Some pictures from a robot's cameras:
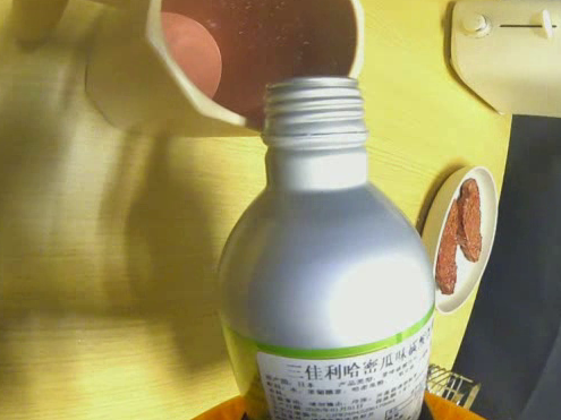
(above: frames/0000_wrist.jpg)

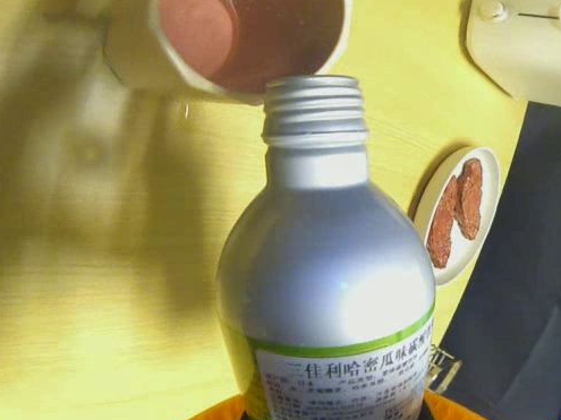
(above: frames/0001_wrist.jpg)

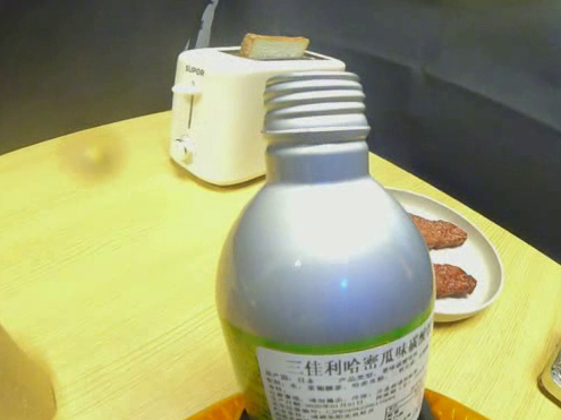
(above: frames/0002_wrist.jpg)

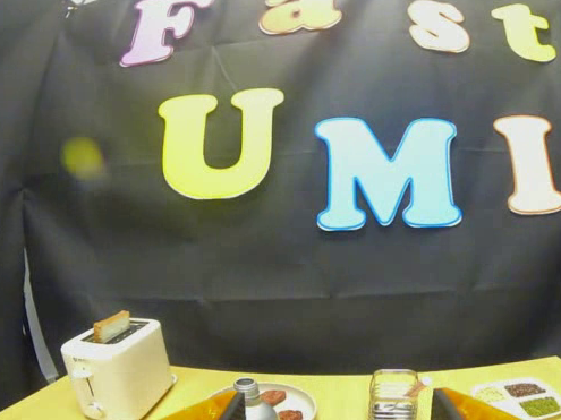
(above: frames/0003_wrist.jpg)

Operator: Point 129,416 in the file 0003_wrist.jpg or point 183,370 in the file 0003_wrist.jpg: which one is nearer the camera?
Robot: Point 129,416 in the file 0003_wrist.jpg
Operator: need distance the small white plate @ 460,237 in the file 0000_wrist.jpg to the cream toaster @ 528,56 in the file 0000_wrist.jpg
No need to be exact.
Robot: 11 inches
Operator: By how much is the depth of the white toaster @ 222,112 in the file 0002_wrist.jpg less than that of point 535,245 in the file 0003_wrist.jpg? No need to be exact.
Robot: 12 inches
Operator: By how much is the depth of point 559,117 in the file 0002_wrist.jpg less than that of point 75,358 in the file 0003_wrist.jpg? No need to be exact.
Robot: 3 inches
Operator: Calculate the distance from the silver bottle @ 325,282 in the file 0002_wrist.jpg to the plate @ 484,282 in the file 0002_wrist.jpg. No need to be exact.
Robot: 12 inches
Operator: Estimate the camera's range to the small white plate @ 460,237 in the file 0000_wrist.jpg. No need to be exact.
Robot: 17 inches
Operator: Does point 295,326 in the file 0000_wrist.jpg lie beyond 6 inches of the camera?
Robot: No
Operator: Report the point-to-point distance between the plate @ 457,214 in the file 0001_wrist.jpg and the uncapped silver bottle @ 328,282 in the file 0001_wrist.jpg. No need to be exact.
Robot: 16 inches
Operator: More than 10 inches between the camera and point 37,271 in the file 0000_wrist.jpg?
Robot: No
